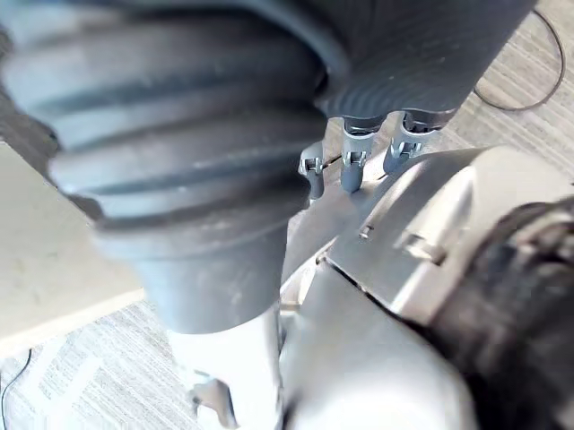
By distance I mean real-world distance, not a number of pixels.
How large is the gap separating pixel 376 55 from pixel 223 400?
90mm

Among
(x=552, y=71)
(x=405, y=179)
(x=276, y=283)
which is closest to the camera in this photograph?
(x=276, y=283)

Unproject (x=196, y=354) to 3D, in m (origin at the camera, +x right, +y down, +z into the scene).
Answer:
(-0.019, 0.030, 0.063)

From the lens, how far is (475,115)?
51.8 centimetres

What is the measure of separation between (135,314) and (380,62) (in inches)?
30.75

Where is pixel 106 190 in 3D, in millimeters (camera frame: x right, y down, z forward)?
(-29, -6, 45)

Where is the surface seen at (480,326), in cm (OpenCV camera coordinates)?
(7.7, 3.9, 10.4)

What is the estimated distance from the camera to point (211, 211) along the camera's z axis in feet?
0.156

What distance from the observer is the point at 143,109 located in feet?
0.138

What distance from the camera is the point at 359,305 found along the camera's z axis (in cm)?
8.4

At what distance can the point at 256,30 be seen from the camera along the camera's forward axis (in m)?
0.042

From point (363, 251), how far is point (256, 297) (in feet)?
0.147

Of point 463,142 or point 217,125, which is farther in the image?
point 463,142

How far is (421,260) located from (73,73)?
0.286 feet

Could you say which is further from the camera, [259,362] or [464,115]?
[464,115]

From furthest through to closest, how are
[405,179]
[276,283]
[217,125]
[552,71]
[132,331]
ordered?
[132,331], [552,71], [405,179], [276,283], [217,125]

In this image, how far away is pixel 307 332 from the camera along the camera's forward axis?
0.098 metres

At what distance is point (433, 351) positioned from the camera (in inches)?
3.51

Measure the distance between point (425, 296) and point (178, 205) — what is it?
6.9 cm

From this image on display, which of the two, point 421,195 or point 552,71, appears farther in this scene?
point 552,71

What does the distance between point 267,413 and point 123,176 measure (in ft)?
0.216

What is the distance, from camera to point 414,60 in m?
0.068

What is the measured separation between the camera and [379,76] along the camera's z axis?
7.0 centimetres
